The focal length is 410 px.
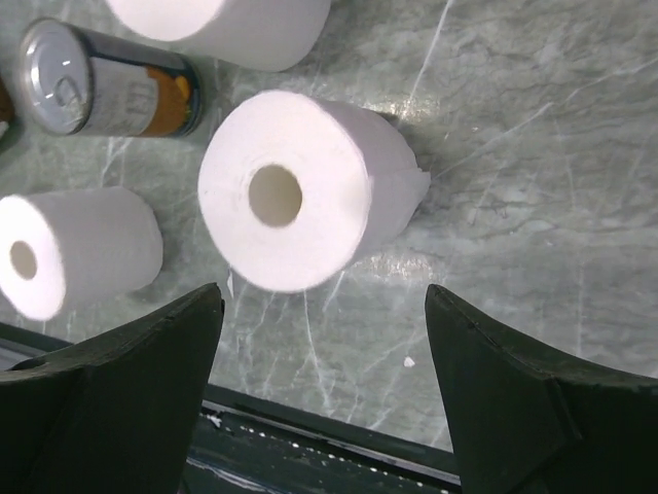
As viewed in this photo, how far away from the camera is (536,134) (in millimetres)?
252

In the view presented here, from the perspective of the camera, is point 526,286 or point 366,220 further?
point 526,286

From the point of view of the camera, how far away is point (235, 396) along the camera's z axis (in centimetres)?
41.7

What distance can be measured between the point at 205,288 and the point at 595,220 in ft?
0.773

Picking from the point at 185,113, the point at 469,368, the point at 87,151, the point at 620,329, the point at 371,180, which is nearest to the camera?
the point at 469,368

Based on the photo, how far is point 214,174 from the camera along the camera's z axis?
23.7 centimetres

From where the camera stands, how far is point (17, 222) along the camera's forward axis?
0.332m

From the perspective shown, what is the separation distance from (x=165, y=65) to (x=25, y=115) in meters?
0.270

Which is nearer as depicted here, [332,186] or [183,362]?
[183,362]

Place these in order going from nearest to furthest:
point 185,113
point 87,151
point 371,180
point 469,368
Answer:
point 469,368 → point 371,180 → point 185,113 → point 87,151

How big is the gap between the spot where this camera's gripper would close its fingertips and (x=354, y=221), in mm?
65

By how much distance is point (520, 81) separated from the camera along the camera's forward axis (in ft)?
0.819

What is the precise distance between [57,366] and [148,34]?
0.225m

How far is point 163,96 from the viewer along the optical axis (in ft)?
1.014

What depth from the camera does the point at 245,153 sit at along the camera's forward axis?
225 millimetres

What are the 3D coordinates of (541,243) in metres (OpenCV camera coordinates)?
(0.134, -0.001, 0.264)

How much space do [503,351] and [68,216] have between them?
36.1 centimetres

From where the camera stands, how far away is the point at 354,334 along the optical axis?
13.30 inches

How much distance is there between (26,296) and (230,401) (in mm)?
213

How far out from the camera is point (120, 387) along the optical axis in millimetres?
80

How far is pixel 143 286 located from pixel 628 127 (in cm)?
43.4

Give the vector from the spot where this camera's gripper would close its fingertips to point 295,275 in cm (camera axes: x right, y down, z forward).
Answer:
(-1.8, -0.1, 7.8)

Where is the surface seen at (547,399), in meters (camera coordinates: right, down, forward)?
(0.033, 0.024, 0.062)

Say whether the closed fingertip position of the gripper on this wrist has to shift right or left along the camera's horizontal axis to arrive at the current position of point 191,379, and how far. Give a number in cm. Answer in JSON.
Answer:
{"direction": "left", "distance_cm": 3.7}

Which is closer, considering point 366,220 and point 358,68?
point 366,220

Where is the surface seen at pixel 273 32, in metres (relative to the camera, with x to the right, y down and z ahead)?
(-0.040, -0.136, 0.257)

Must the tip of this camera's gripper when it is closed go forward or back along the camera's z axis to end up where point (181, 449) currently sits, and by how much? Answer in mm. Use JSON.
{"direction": "back", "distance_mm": 38}
